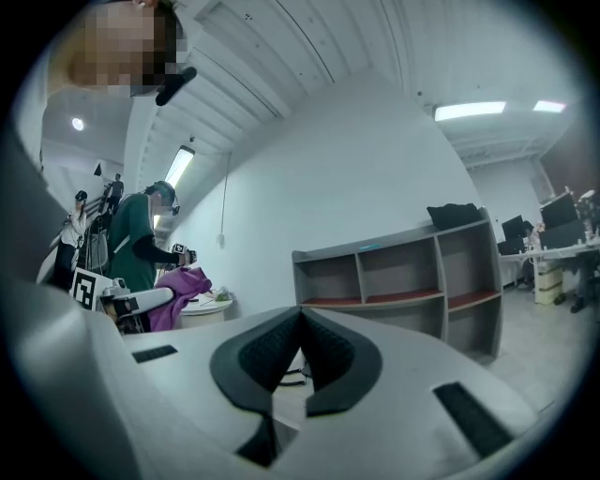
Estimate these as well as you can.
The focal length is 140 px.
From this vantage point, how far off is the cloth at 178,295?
~18.1 centimetres

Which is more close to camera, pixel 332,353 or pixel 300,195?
Pixel 332,353

